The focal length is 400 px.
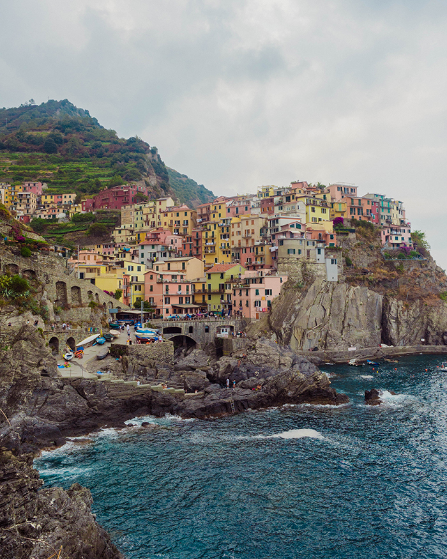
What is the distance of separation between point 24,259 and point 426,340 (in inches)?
2847

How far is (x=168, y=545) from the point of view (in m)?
20.6

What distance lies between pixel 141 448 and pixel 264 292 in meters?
43.4

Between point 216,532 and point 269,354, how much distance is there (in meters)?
32.1

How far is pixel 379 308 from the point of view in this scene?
258ft

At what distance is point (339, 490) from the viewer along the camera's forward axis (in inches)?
1032

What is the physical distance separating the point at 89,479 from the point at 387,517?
61.4 feet

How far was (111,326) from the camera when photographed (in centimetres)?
5884

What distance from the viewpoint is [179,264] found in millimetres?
79250

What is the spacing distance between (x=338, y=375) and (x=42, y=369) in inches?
1569

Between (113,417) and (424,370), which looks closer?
(113,417)

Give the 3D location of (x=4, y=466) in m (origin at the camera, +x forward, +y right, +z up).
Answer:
(21.97, -11.99, -10.22)

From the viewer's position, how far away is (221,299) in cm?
7406

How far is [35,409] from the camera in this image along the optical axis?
34438 millimetres

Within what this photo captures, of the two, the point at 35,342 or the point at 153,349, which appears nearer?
the point at 35,342

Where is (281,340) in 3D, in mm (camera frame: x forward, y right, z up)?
(67688, 9730, -10214)

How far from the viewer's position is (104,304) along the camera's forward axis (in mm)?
62344

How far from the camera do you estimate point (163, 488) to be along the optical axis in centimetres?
2616

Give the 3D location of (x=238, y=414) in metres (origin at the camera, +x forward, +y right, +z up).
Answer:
(40.97, 1.53, -13.73)

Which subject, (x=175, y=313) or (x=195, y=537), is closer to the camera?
(x=195, y=537)

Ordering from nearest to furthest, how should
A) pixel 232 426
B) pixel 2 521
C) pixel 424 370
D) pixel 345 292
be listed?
1. pixel 2 521
2. pixel 232 426
3. pixel 424 370
4. pixel 345 292

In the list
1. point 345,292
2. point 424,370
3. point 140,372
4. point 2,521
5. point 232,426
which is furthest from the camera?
point 345,292

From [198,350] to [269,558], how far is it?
4192cm
